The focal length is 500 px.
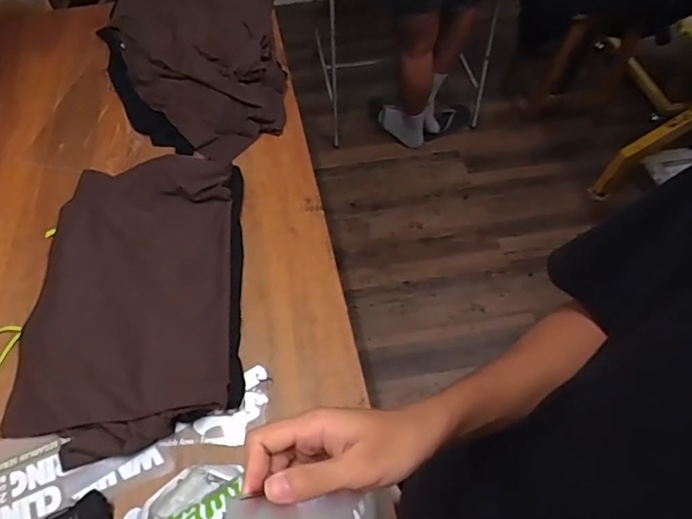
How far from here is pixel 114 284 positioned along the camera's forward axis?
87.7 cm

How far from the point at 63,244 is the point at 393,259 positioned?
121.2 cm

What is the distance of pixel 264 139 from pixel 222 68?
0.174 meters

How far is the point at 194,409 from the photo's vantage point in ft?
2.390

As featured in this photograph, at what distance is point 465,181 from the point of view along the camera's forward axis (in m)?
2.134

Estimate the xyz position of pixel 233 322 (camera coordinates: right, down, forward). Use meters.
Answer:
(-0.193, 0.108, 0.844)

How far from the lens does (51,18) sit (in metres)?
1.272

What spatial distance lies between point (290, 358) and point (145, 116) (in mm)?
634

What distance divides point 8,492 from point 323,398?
484 millimetres

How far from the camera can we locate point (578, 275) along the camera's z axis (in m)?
0.416

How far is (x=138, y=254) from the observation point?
902mm

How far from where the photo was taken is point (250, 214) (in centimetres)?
97.5

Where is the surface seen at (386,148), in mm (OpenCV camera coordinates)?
(168, -472, 2156)

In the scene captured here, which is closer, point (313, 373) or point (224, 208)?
point (313, 373)

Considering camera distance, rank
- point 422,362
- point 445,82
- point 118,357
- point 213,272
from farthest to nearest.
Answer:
1. point 445,82
2. point 422,362
3. point 213,272
4. point 118,357

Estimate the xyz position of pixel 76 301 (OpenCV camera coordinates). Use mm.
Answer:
(-476, 75, 847)

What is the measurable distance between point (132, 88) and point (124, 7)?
0.264m

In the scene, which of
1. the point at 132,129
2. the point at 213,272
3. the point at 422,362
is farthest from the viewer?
the point at 422,362

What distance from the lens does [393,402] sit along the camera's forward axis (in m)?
1.601

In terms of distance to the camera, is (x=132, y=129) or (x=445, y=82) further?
(x=445, y=82)

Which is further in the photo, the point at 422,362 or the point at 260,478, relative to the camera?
the point at 422,362

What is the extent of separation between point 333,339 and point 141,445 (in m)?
0.341

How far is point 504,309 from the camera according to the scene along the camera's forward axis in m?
1.838
